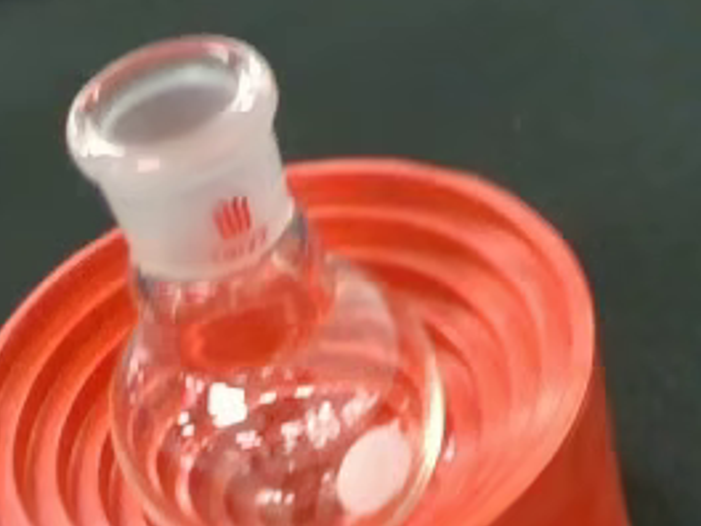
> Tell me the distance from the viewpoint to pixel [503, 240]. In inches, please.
~9.6in
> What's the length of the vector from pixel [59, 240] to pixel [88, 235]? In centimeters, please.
~0.7cm
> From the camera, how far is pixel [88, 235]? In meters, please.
~0.347m
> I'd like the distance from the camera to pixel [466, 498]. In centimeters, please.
~21.0cm
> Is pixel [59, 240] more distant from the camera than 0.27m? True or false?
true
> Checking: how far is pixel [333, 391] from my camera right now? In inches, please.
~8.7in
